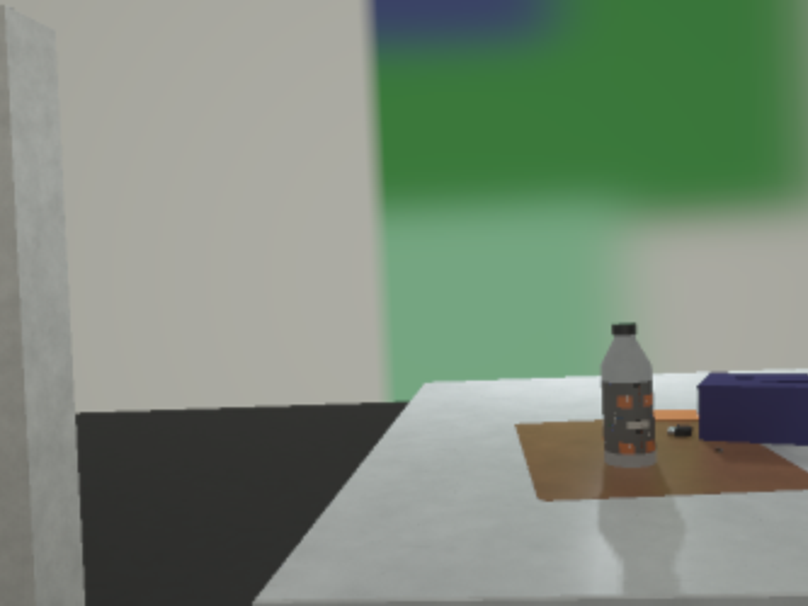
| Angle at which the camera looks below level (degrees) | 2 |
